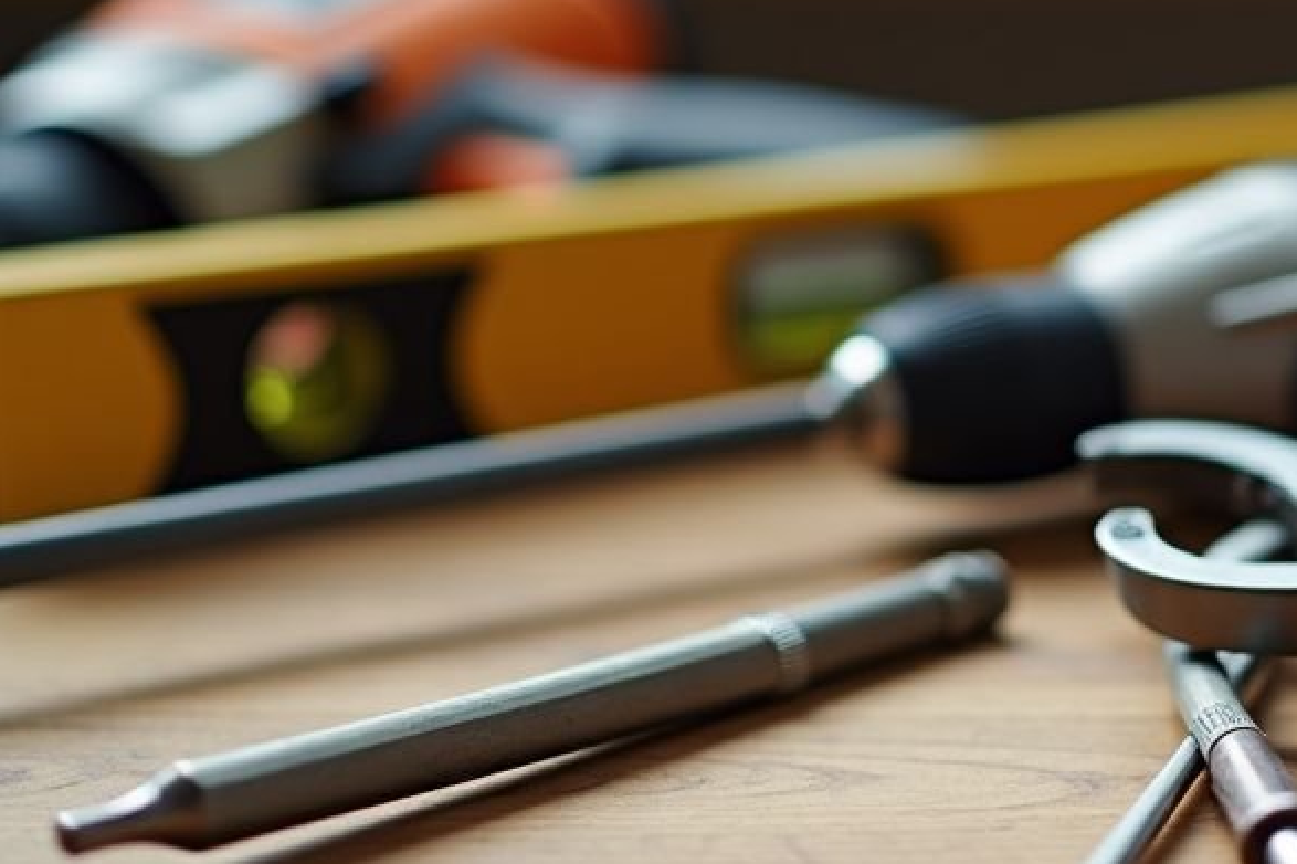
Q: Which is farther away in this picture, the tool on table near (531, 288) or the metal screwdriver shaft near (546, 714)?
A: The tool on table is the farther one.
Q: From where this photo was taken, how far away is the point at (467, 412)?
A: I'd estimate 29.4 inches.
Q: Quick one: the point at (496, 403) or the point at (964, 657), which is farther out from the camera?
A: My answer is the point at (496, 403).
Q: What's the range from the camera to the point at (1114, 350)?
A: 27.9 inches from the camera.
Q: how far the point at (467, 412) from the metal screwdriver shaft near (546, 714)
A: Roughly 6.3 inches in a straight line.
